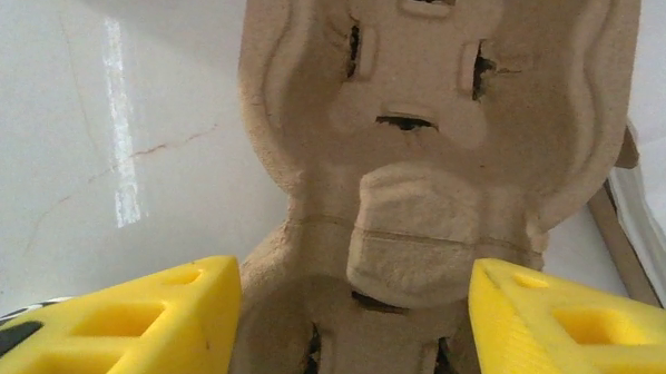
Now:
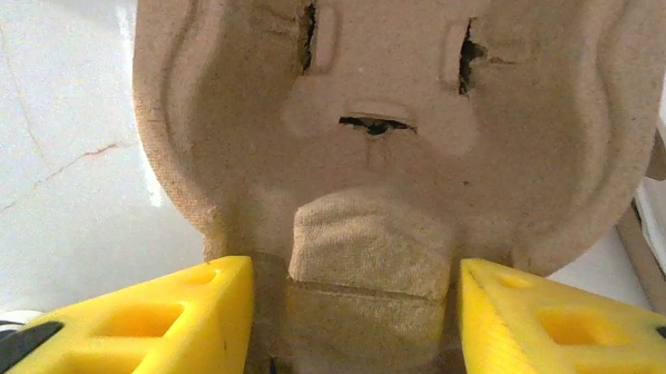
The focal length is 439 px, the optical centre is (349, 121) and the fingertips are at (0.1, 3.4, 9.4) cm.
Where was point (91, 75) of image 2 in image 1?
[147, 83]
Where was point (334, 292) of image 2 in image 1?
[392, 239]
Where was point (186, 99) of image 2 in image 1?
[280, 89]
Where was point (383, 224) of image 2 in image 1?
[430, 186]
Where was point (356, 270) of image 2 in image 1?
[410, 222]
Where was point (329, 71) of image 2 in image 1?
[368, 79]
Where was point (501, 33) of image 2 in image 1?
[508, 50]
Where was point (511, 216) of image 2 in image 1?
[522, 186]
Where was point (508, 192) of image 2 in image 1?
[517, 170]
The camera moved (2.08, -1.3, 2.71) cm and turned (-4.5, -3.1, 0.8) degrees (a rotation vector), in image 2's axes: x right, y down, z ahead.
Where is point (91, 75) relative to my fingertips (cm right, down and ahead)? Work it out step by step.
In image 1: (147, 83)
Lens distortion: small
Corrected for the turn = (147, 83) rotated by (4.5, 3.1, -0.8) degrees = (173, 52)
Parallax in x = 173 - 91 = 82 px
Pixels from centre = 173 - 349 = -176 px
Depth = (focal length * move right - pixels from centre * move ahead) / parallax = (439 * 2.08 - (-176) * 2.71) / 82 = (913.12 - (-476.96)) / 82 = 1390.08 / 82 = 17.0 cm
Right of the camera = (x - centre x) * depth / focal length = (91 - 349) * 17.0 / 439 = -10.0 cm
Down from the camera = (y - centre y) * depth / focal length = (75 - 121) * 17.0 / 439 = -1.8 cm
Offset = (right, down, depth) - fingertips = (-10.0, -1.8, 17.0) - (0.1, 3.4, 9.4) = (-10.1, -5.2, 7.6) cm
If I closed now, would that point be between the fingertips? no
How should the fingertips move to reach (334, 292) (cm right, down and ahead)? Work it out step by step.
In image 1: (392, 239)
Lens distortion: small
Corrected for the turn = (392, 239) rotated by (4.5, 3.1, -0.8) degrees = (417, 203)
Parallax in y = 203 - 292 = -89 px
Pixels from centre = 203 - 121 = 82 px
Depth = (focal length * move down - pixels from centre * move ahead) / parallax = (439 * (-1.3) - 82 * 2.71) / (-89) = (-570.7 - 222.22) / (-89) = -792.92 / (-89) = 8.9 cm
Right of the camera = (x - centre x) * depth / focal length = (334 - 349) * 8.9 / 439 = -0.3 cm
Down from the camera = (y - centre y) * depth / focal length = (292 - 121) * 8.9 / 439 = 3.5 cm
Offset = (right, down, depth) - fingertips = (-0.3, 3.5, 8.9) - (0.1, 3.4, 9.4) = (-0.4, 0.1, -0.5) cm
If I closed now, would that point be between the fingertips? yes
